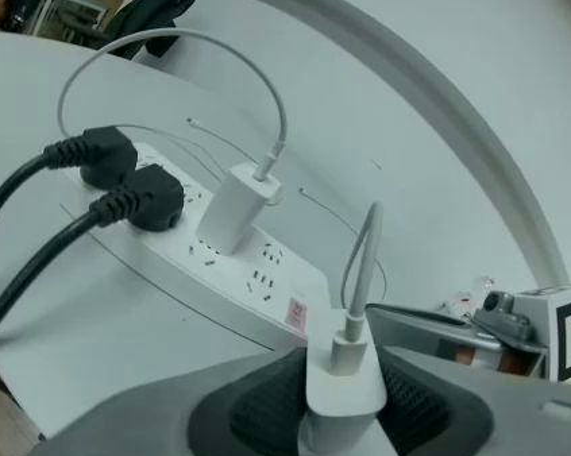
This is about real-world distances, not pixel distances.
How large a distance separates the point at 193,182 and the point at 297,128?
1020mm

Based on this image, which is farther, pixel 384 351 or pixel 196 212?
pixel 196 212

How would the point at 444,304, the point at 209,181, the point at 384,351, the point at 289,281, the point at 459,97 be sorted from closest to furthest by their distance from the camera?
1. the point at 384,351
2. the point at 289,281
3. the point at 209,181
4. the point at 459,97
5. the point at 444,304

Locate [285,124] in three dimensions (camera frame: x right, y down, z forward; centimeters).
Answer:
(-0.2, -6.6, 12.8)

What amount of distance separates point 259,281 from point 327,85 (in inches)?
45.75

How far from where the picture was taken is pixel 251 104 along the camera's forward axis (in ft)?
3.737

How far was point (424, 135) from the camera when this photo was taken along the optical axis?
834mm

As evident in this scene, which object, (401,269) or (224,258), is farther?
(401,269)

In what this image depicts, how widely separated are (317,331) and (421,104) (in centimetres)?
118.4

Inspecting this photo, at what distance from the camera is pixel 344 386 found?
69 mm

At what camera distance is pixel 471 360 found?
0.075 meters

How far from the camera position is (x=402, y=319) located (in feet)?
0.387

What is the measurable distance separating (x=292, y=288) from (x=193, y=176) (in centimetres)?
19.3

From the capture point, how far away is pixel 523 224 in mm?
664

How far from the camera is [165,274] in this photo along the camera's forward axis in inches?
4.88

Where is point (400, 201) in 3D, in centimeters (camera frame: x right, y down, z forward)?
(58.3, -15.1, 94.2)

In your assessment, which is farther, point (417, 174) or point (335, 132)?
point (335, 132)

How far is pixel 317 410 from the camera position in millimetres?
63

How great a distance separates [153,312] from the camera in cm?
11.8

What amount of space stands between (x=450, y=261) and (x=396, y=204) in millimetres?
463

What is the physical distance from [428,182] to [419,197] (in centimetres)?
9.3

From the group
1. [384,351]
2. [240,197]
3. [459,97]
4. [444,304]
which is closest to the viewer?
[384,351]

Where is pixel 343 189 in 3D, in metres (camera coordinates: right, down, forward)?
(0.299, -0.209, 1.043)
